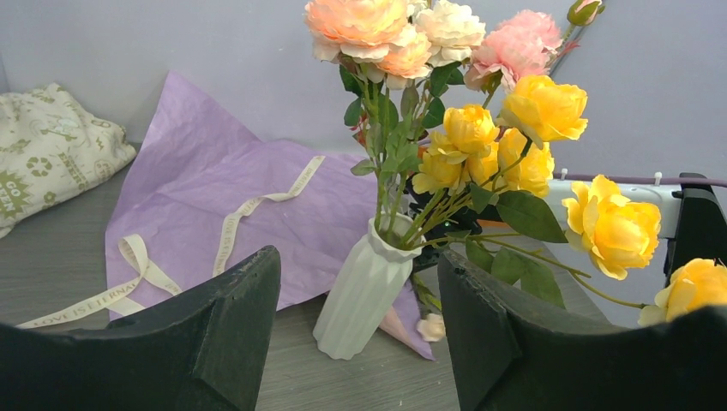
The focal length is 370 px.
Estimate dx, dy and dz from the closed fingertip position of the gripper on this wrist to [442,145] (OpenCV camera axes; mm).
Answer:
(62, -65, 127)

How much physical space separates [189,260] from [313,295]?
0.19 metres

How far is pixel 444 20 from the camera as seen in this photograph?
0.34 metres

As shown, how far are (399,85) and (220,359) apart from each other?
27.3cm

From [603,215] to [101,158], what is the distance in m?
0.71

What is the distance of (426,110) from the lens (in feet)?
1.26

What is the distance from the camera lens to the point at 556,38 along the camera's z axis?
15.22 inches

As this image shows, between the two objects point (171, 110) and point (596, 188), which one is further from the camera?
point (171, 110)

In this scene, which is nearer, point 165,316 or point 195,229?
point 165,316

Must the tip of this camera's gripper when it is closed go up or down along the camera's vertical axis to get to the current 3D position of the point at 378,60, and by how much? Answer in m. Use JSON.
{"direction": "up", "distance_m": 0.124}

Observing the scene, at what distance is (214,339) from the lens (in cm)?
8.3

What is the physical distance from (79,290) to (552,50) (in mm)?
643

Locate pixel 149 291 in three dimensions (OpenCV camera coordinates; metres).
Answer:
(-0.300, 0.117, 0.515)

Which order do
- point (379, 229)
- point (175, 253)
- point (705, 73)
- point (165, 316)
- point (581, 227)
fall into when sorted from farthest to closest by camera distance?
1. point (705, 73)
2. point (175, 253)
3. point (379, 229)
4. point (581, 227)
5. point (165, 316)

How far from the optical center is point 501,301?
86 millimetres

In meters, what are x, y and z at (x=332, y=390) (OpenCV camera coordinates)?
(-0.043, 0.251, 0.508)

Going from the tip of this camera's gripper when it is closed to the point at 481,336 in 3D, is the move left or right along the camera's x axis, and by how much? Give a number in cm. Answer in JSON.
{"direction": "right", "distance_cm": 3.2}

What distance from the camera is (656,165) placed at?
0.77m

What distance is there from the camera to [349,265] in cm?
45.6

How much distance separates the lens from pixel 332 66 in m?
0.80

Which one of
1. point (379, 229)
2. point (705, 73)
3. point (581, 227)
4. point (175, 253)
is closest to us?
point (581, 227)

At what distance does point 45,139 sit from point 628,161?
1.10 m

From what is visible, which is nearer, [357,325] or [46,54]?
[357,325]

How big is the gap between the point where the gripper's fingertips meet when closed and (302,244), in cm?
53.8

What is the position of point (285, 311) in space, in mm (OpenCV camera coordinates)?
(-121, 159, 572)

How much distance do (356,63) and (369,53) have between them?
0.064ft

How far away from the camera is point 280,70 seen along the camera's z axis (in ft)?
2.50
